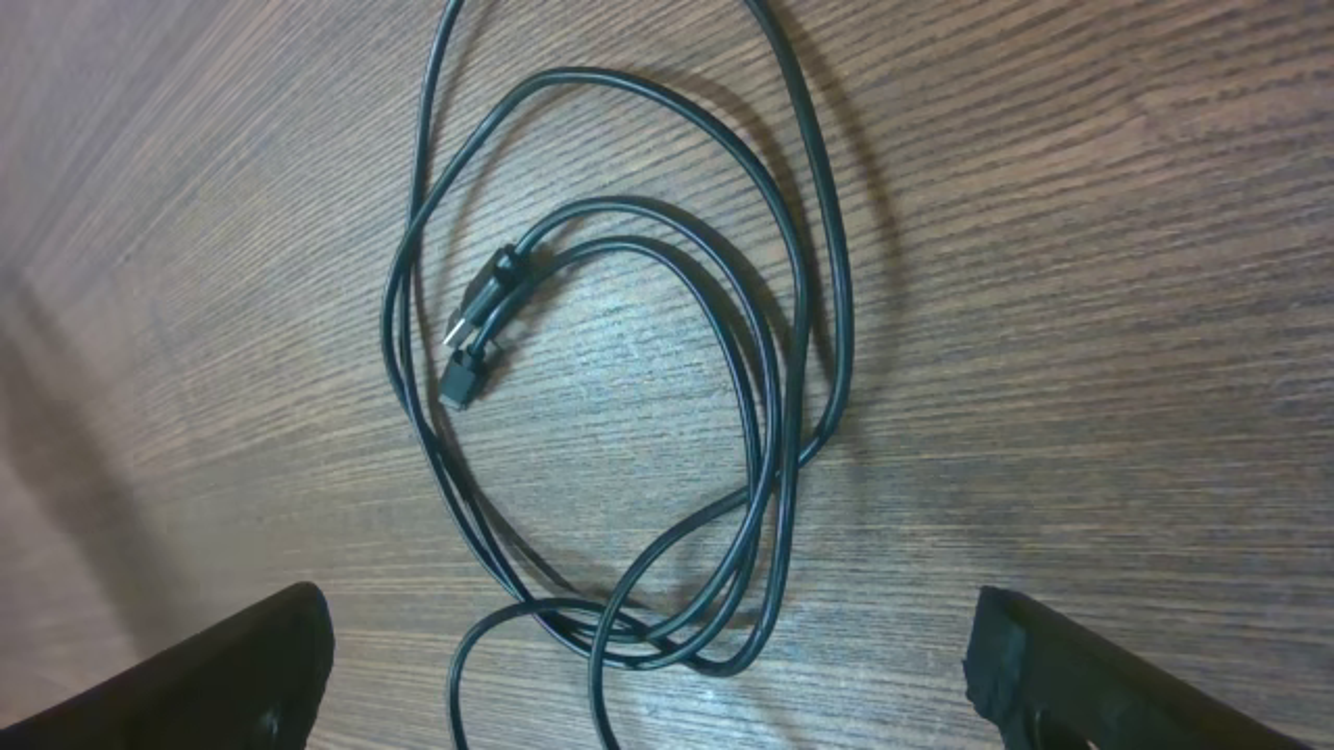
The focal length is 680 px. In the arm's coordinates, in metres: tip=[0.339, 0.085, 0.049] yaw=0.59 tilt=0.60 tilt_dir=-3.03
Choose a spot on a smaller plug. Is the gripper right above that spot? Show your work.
Smaller plug: pixel (465, 371)
Going straight down, the gripper lands at: (799, 503)
Gap right in the picture ~ -0.099 m
Gap up in the picture ~ 0.019 m
Picture right, in the arm's axes = (cos(yaw), sin(yaw)) = (cos(0.59), sin(0.59)) = (0.831, 0.556)
Picture up, in the arm's axes = (-sin(yaw), cos(yaw)) = (-0.556, 0.831)
Move = gap right * picture right + gap up * picture up = -0.099 * (0.831, 0.556) + 0.019 * (-0.556, 0.831) = (-0.093, -0.039) m
Target = tip + move = (0.339, 0.085) + (-0.093, -0.039) = (0.246, 0.046) m
Length of the move = sqrt((-0.093)**2 + (-0.039)**2) = 0.101 m
Lined up (within 0.02 m)? 0.101 >= 0.02, so no
